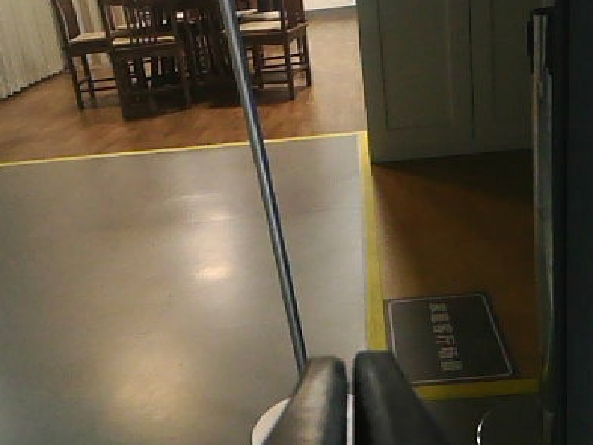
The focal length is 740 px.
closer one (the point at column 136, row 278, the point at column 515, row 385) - The point at column 515, row 385.
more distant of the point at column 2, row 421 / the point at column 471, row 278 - The point at column 471, row 278.
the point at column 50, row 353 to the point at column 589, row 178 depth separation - 1.5 meters.
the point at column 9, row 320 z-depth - 2.4 meters.
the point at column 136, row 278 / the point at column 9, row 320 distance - 0.4 meters.
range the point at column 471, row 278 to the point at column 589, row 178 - 1.6 meters.
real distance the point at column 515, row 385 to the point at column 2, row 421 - 1.2 meters.
